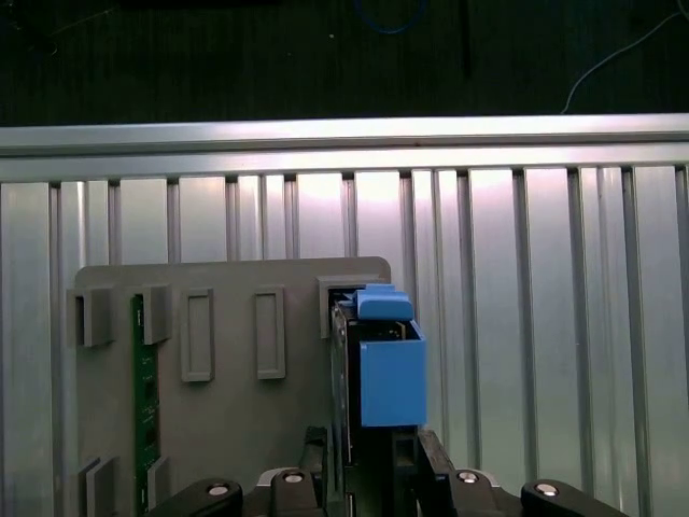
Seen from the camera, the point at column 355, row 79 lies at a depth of 110 centimetres.
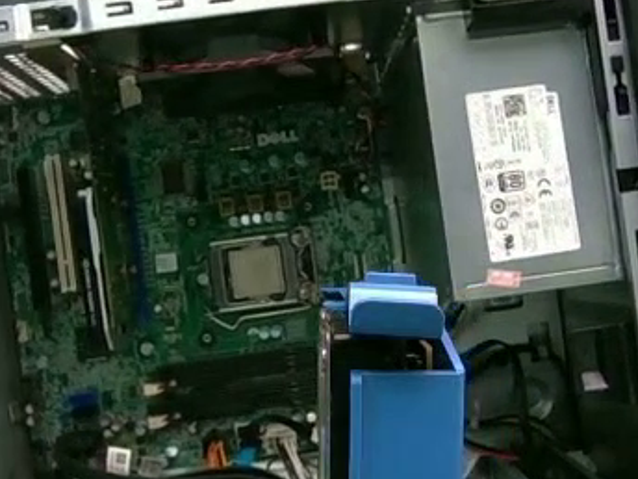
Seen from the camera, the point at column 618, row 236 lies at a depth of 33 centimetres.
